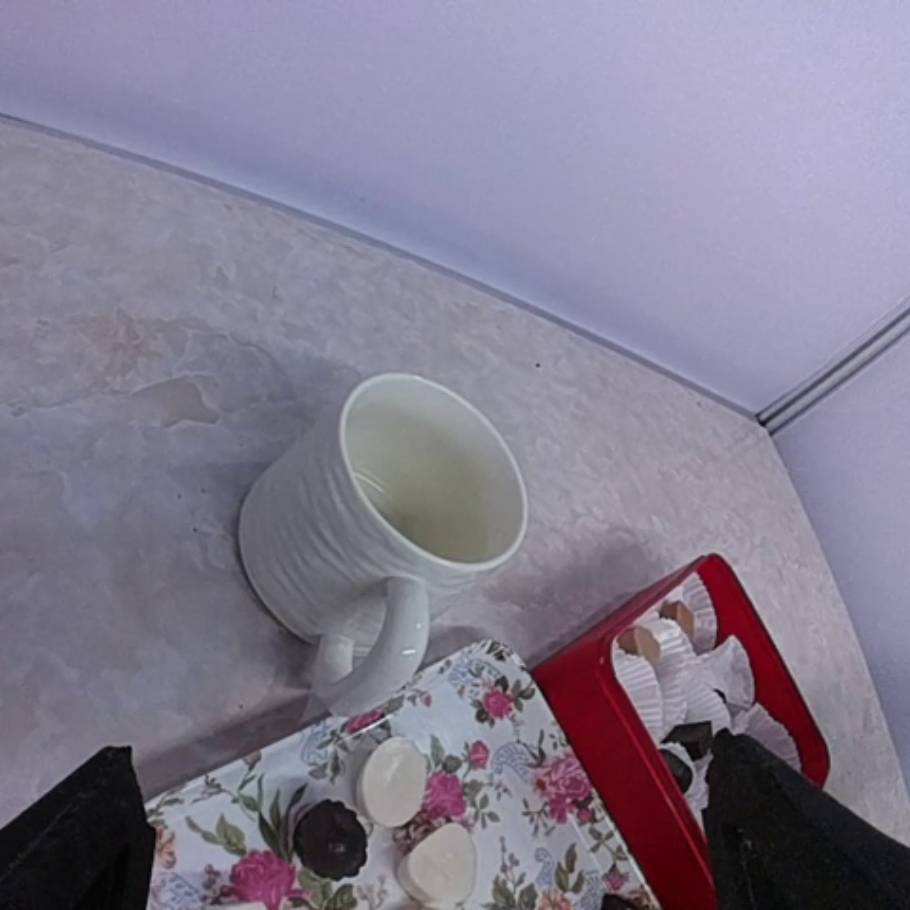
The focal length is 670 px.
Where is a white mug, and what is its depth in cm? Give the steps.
Location: (400, 459)
Edge pixels: (284, 624), (493, 429)
Span in the image = √((493 − 284)² + (624 − 429)²) = 286 px
True span ≈ 12.1 cm
Depth = focal length × true span ÷ span in the image = 670 × 12.1 ÷ 286 = 28.3 cm
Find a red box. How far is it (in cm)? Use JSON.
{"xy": [615, 747], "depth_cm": 29.0}
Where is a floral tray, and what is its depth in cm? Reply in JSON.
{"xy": [510, 778], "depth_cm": 29.2}
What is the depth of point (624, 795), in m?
0.288
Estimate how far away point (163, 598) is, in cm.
24.9
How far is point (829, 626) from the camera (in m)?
0.631
